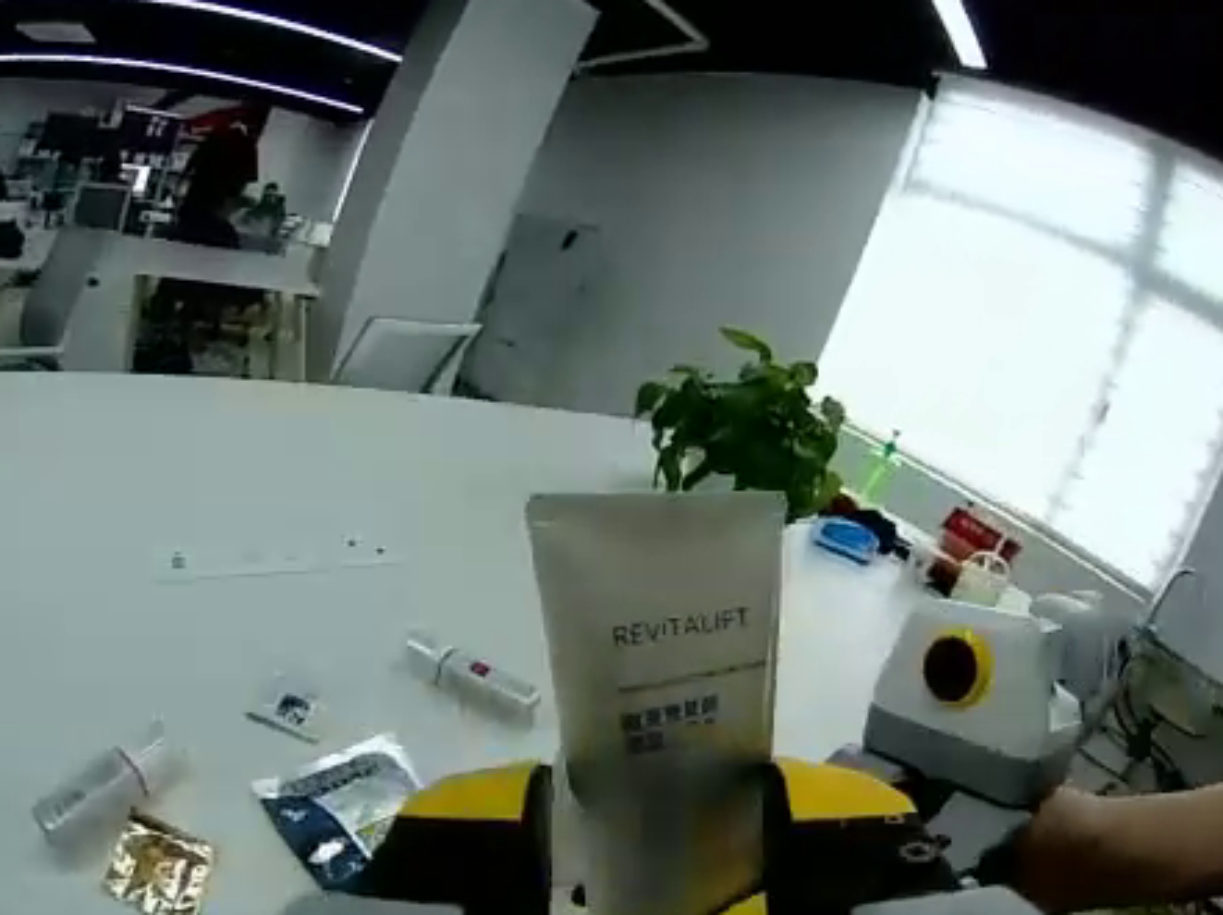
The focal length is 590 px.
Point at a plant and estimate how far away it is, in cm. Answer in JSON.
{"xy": [755, 431], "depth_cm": 92.6}
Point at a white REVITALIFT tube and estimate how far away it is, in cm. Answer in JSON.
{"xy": [661, 583], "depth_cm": 11.3}
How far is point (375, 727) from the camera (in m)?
0.378
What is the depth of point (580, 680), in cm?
10.9
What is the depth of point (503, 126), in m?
2.451
